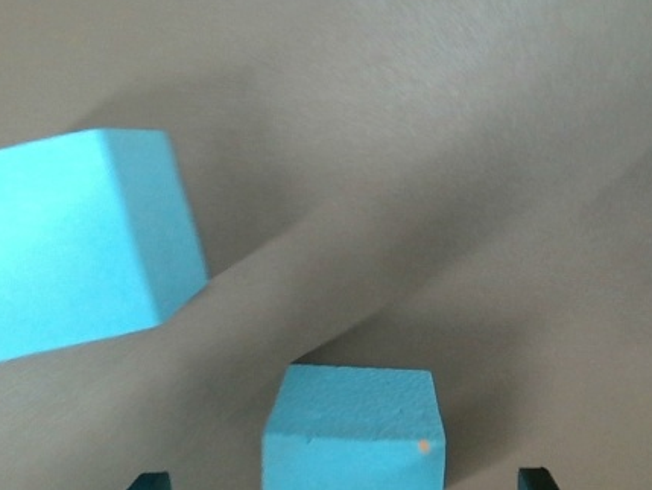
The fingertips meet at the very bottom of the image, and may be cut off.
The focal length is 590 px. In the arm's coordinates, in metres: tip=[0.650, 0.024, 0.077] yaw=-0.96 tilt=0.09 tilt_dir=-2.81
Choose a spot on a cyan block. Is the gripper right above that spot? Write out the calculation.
Cyan block: pixel (63, 241)
Spot straight below the gripper: (354, 417)
Offset right in the image ≈ -0.083 m
Offset up in the image ≈ 0.064 m
Image right, in the arm's axes = (cos(yaw), sin(yaw)) = (cos(-0.96), sin(-0.96)) = (0.574, -0.819)
Image up, in the arm's axes = (-sin(yaw), cos(yaw)) = (0.819, 0.574)
Move = offset right * image right + offset up * image up = -0.083 * (0.574, -0.819) + 0.064 * (0.819, 0.574) = (0.005, 0.105) m
New position = tip + move = (0.650, 0.024) + (0.005, 0.105) = (0.655, 0.129) m
Distance to move = sqrt(0.005^2 + 0.105^2) = 0.105 m
Lined up (within 0.02 m)? 0.105 >= 0.02, so no
